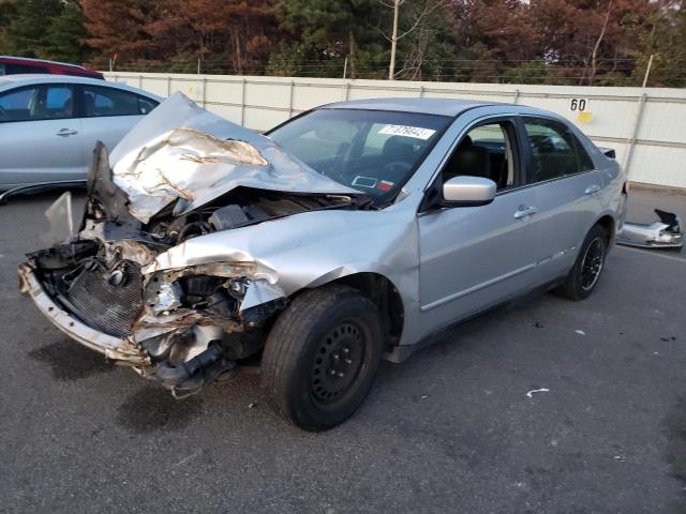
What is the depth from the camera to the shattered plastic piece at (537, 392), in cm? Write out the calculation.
Edge pixels: (525, 396), (549, 388)
Physical size across the line of sight ≈ 14.9 cm
Size in pixels = √((549 − 525)² + (396 − 388)²) = 25 px
Focal length ≈ 590 px
Distance = focal length × physical size ÷ size in pixels = 590 × 14.9 ÷ 25 = 351.6 cm
